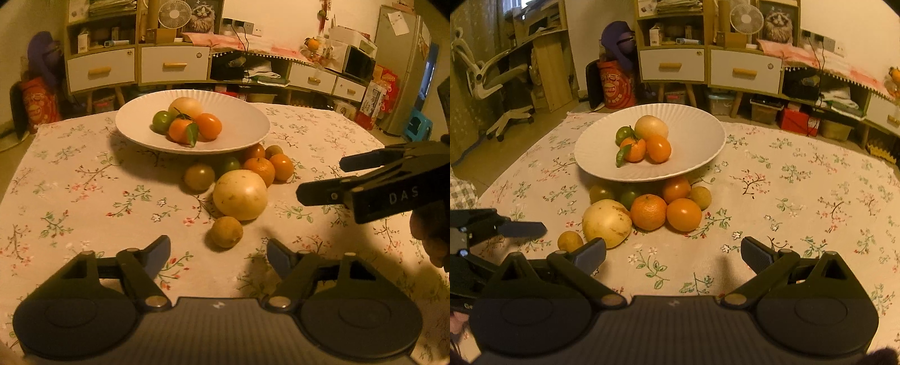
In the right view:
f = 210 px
Prompt: Distance of the floral cloth @ (802,197) relative to the big pale fruit @ (608,223)? In m, please.
Response: 0.229 m.

Prompt: Which is closer to the camera if you compare the point at (664,139) and the big pale fruit @ (608,223)?
Response: The big pale fruit @ (608,223).

Prompt: If I drew a straight line from the point at (721,228) to the point at (664,139), how long would it be? In m, please.
Response: 0.142 m.

Prompt: Depth of the floral cloth @ (802,197) from the viewer? In m, please.
Response: 0.229 m.

